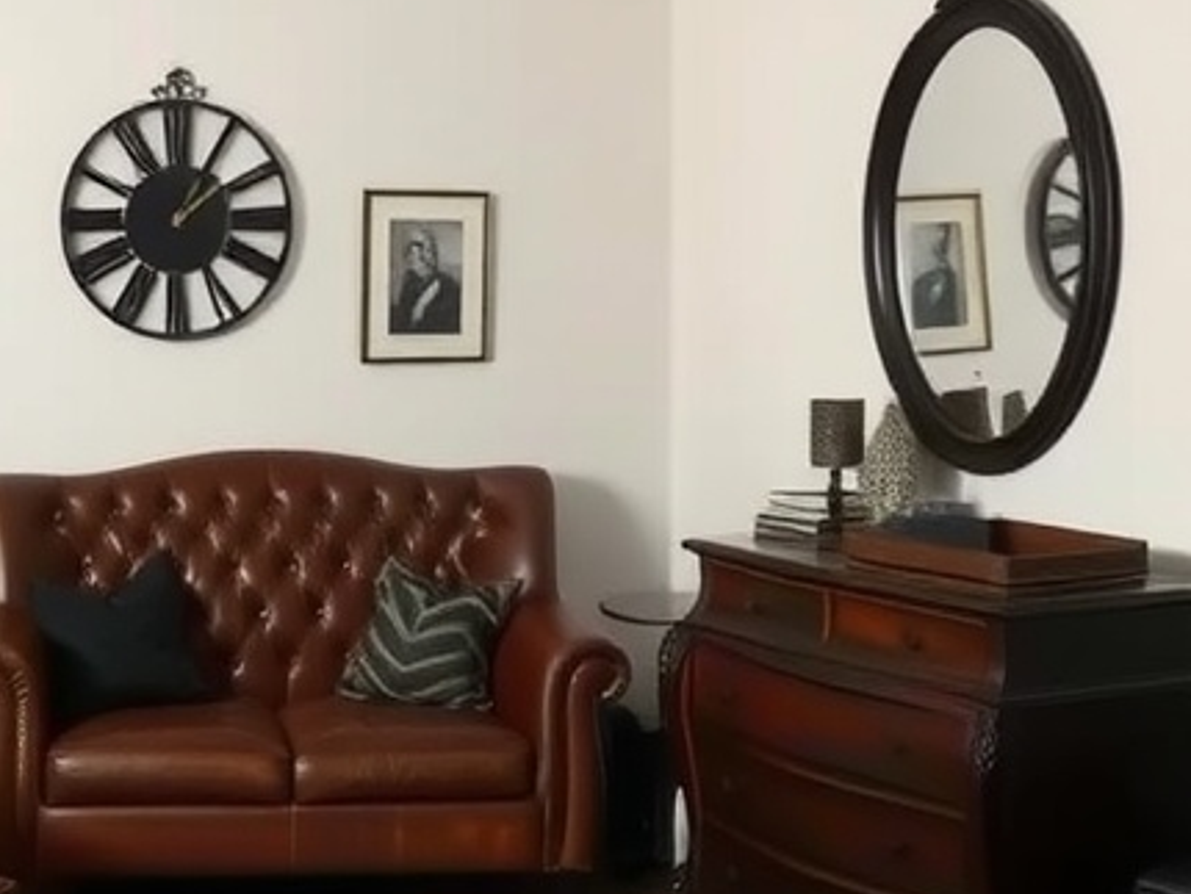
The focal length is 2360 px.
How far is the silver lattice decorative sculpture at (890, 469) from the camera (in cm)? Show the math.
Edge pixels: (890, 401), (890, 517)
True span: about 26.6 cm
Apparent span = 517 - 401 = 116 px
Distance = focal length * true span / apparent span = 2360 * 26.6 / 116 = 541.2 cm
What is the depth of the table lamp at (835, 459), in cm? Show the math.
Edge pixels: (837, 399), (837, 538)
True span: about 30.5 cm
Apparent span = 538 - 399 = 139 px
Distance = focal length * true span / apparent span = 2360 * 30.5 / 139 = 517.8 cm
